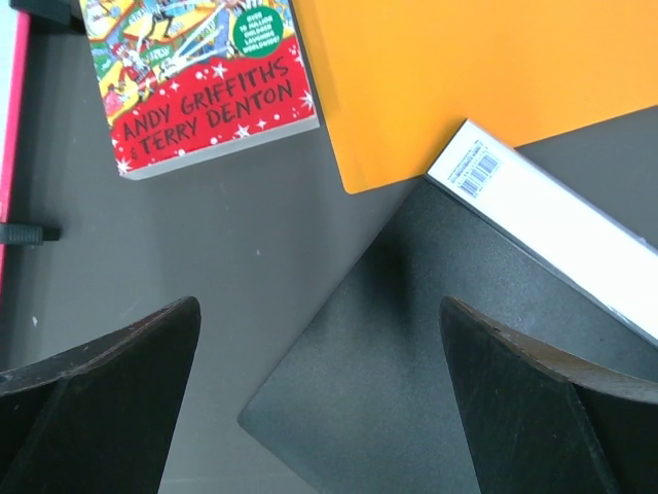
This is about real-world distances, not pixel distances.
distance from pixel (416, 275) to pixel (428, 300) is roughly 1.6 cm
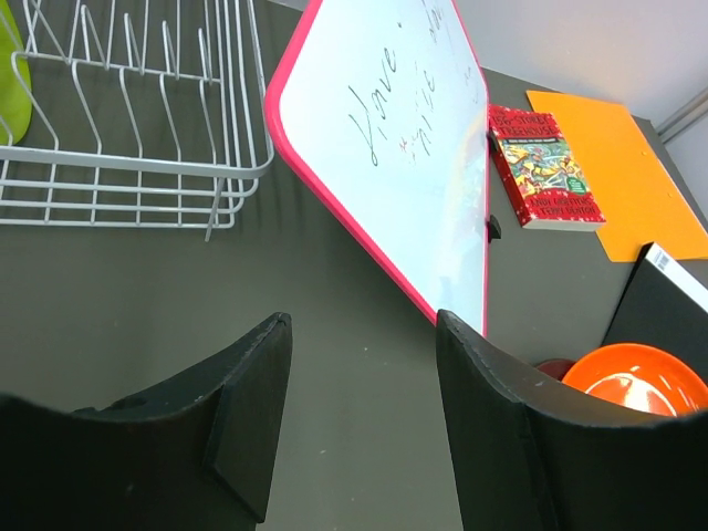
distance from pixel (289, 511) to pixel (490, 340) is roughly 24.6 cm
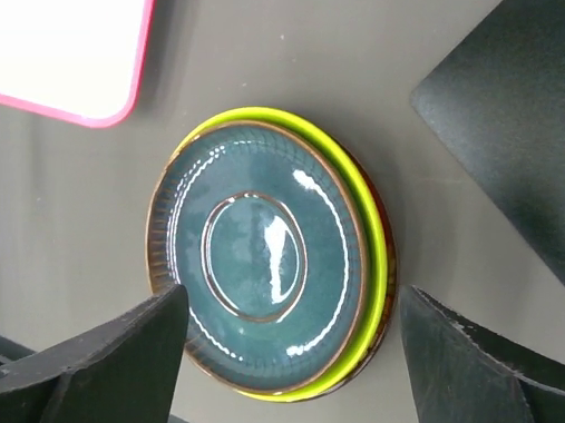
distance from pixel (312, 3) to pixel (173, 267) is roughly 16.6 cm
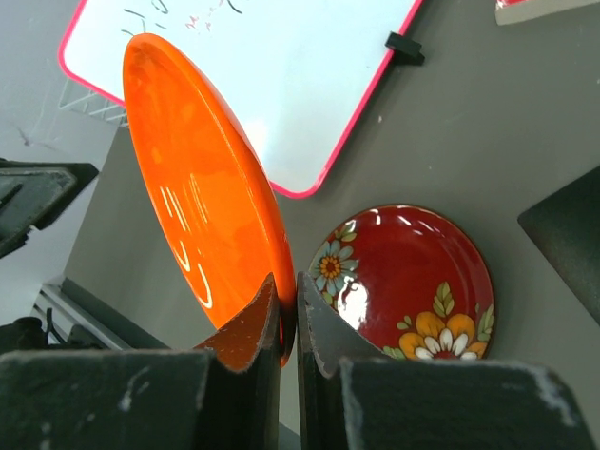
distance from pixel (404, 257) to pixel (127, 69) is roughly 23.0 cm
